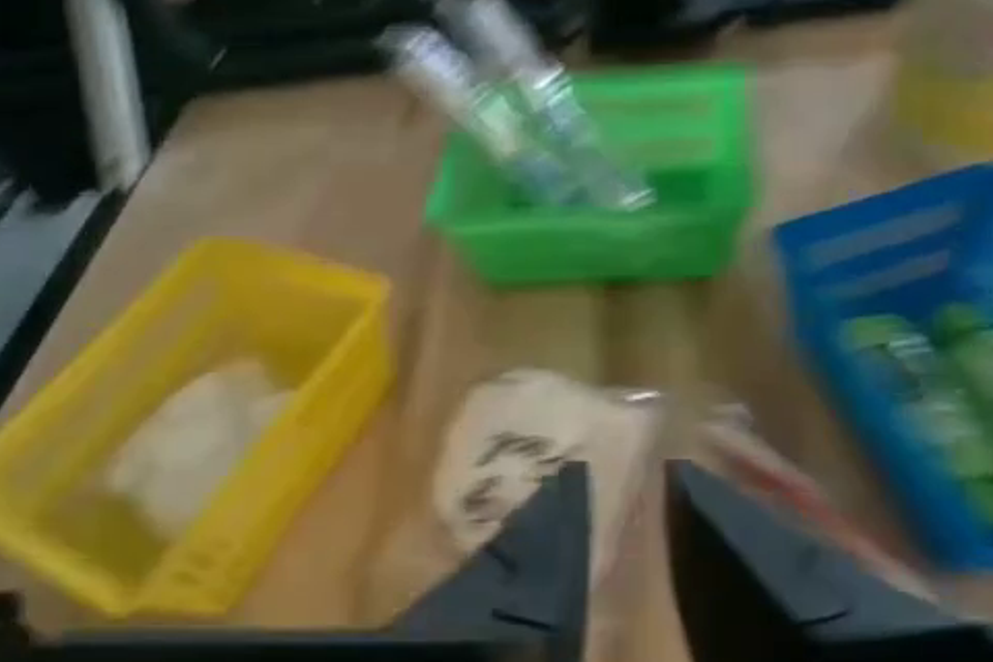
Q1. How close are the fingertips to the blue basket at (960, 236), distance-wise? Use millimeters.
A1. 266

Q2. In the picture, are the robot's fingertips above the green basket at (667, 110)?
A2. no

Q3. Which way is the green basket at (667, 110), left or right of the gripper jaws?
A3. right

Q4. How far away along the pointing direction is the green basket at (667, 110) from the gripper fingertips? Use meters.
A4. 0.298

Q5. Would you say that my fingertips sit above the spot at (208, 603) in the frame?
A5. yes

